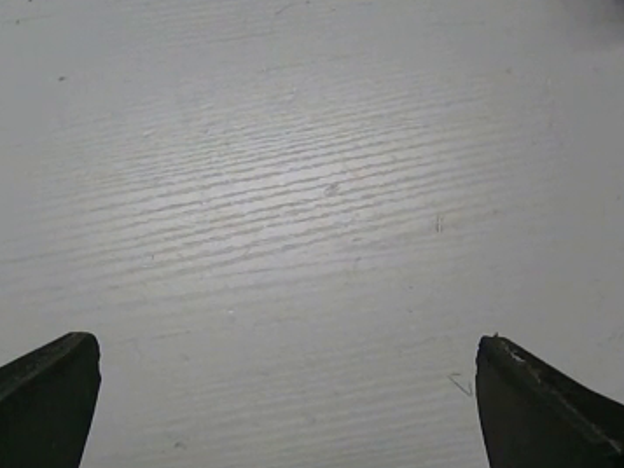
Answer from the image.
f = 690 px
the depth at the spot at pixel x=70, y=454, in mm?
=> 130 millimeters.
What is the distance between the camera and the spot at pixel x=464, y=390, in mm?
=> 288 millimeters.
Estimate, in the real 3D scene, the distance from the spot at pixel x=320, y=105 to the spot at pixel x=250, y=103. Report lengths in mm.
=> 30 millimeters.
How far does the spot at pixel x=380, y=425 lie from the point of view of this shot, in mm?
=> 282 millimeters.
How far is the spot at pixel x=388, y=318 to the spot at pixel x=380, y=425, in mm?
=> 45 millimeters.
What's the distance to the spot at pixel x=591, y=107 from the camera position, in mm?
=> 314 millimeters.
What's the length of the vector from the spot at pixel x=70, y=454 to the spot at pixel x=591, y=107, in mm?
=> 272 millimeters.
